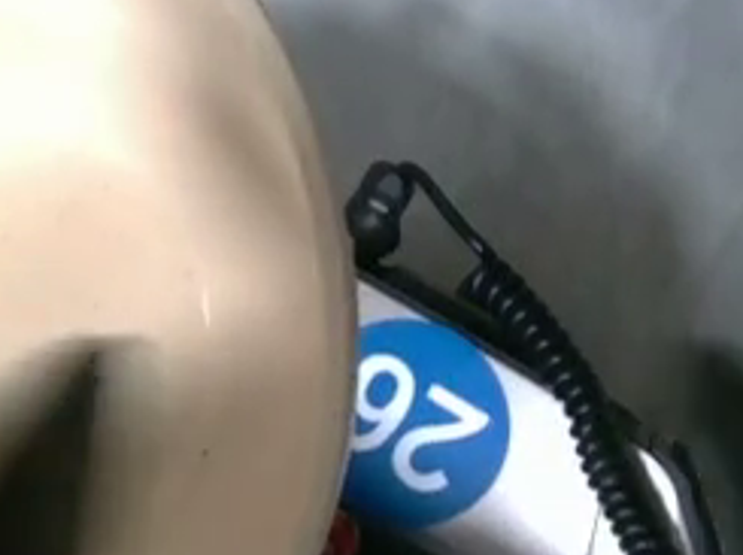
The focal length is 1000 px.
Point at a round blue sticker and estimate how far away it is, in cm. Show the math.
Position in the image: (435, 417)
Endpoints: (419, 526), (442, 327)
Apparent size = sqrt((442 - 419)**2 + (526 - 327)**2) = 200 px
Physical size ~ 9.8 cm
Distance = focal length * physical size / apparent size = 1000 * 9.8 / 200 = 49.0 cm
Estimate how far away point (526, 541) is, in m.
0.473
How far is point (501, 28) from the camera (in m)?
0.657
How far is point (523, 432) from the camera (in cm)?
46.3
